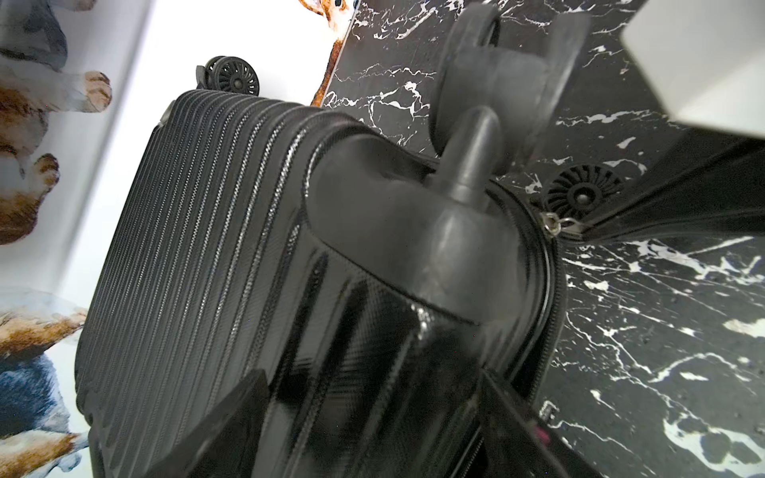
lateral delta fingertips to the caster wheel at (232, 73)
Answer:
Left by 0.199 m
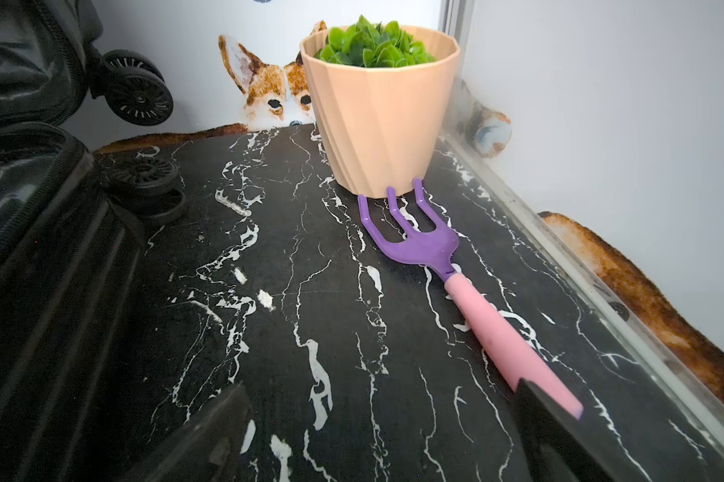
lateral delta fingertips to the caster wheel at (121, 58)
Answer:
Left by 0.245 m
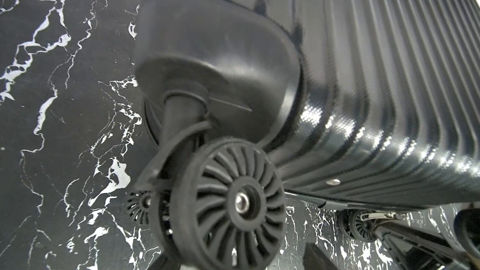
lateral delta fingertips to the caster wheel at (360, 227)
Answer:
Right by 0.194 m
